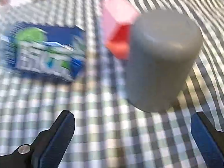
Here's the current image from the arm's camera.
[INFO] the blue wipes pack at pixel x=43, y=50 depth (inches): 7.0
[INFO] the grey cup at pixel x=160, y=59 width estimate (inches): 2.3
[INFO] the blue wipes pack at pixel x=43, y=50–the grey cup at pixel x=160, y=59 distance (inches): 5.0
